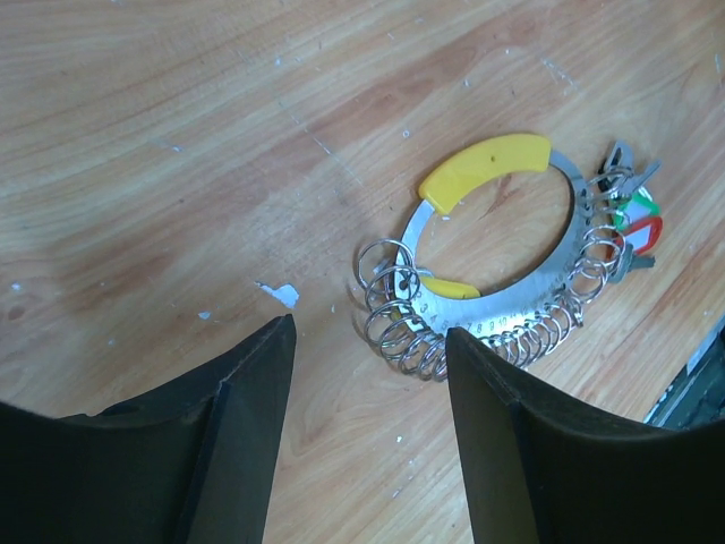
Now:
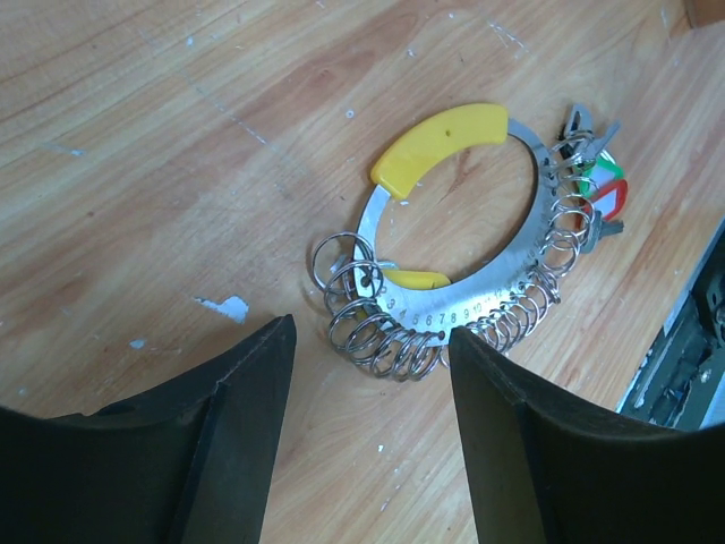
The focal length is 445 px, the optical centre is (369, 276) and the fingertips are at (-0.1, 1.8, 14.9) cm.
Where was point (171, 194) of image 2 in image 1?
[247, 190]
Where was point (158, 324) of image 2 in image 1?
[222, 301]
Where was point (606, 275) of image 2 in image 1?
[632, 307]
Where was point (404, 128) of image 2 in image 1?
[454, 151]
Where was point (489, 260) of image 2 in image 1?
[519, 278]
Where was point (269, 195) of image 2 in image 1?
[327, 199]
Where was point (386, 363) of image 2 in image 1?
[413, 362]
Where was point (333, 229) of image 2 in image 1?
[380, 235]
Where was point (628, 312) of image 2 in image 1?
[651, 345]
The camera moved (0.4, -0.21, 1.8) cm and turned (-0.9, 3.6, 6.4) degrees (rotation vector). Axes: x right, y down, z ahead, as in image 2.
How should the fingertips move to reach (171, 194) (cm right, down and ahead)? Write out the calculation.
In image 1: (247, 190)
Lens distortion: small
Corrected for the turn = (247, 190) rotated by (0.9, -3.6, -6.4) degrees = (206, 197)
Parallax in x = 206 - 171 = 35 px
Pixels from centre = 206 - 369 = -163 px
Depth = (focal length · move right - pixels from centre · move ahead) / parallax = (445 · 0.4 - (-163) · 1.8) / 35 = (178 - (-293.4)) / 35 = 471.4 / 35 = 13.5 cm
Right of the camera = (x - centre x) · depth / focal length = (171 - 369) · 13.5 / 445 = -6.0 cm
Down from the camera = (y - centre y) · depth / focal length = (194 - 276) · 13.5 / 445 = -2.5 cm
From the fingertips = (right, down, depth) - fingertips = (-6.0, -2.5, 13.5) - (-0.1, 1.8, 14.9) = (-5.9, -4.3, -1.4) cm
If I closed now, would that point be between the fingertips? no
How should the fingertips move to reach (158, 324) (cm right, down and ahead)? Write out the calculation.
In image 1: (222, 301)
Lens distortion: small
Corrected for the turn = (222, 301) rotated by (0.9, -3.6, -6.4) degrees = (194, 313)
Parallax in x = 194 - 158 = 36 px
Pixels from centre = 194 - 369 = -175 px
Depth = (focal length · move right - pixels from centre · move ahead) / parallax = (445 · 0.4 - (-175) · 1.8) / 36 = (178 - (-315)) / 36 = 493 / 36 = 13.7 cm
Right of the camera = (x - centre x) · depth / focal length = (158 - 369) · 13.7 / 445 = -6.5 cm
Down from the camera = (y - centre y) · depth / focal length = (324 - 276) · 13.7 / 445 = 1.5 cm
From the fingertips = (right, down, depth) - fingertips = (-6.5, 1.5, 13.7) - (-0.1, 1.8, 14.9) = (-6.4, -0.3, -1.2) cm
If I closed now, would that point be between the fingertips? no
